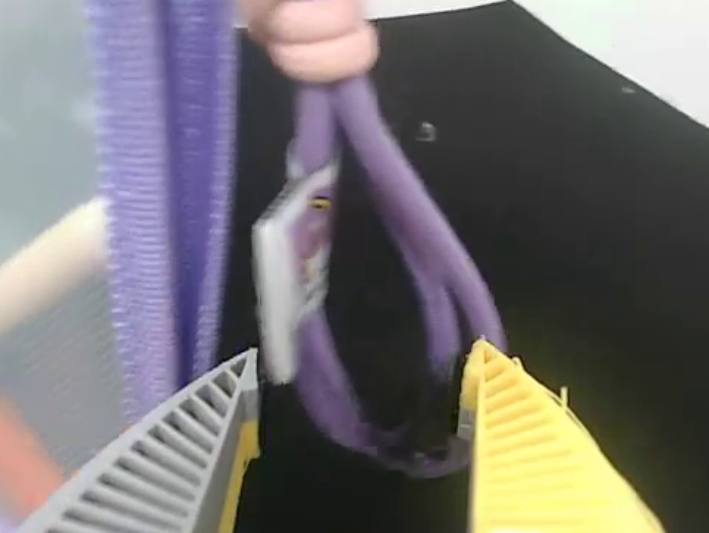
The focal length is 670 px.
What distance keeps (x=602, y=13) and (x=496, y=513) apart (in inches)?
25.68

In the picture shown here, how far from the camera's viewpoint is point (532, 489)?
0.086 m

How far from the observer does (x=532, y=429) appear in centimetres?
10.0

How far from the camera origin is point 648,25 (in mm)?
615

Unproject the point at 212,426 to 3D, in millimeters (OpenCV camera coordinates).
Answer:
(-25, 28, 114)

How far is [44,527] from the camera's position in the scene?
8.4cm

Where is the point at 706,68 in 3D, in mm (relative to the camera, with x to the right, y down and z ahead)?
(308, -174, 589)

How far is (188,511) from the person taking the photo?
92 mm

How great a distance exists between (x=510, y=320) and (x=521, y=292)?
0.95 inches

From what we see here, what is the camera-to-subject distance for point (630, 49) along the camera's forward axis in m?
0.628

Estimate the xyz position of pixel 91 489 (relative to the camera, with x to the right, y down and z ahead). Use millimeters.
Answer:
(-36, 31, 91)

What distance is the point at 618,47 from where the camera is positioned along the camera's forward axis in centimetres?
63.6

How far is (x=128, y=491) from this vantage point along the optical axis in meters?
0.096

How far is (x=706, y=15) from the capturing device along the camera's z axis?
58.0cm
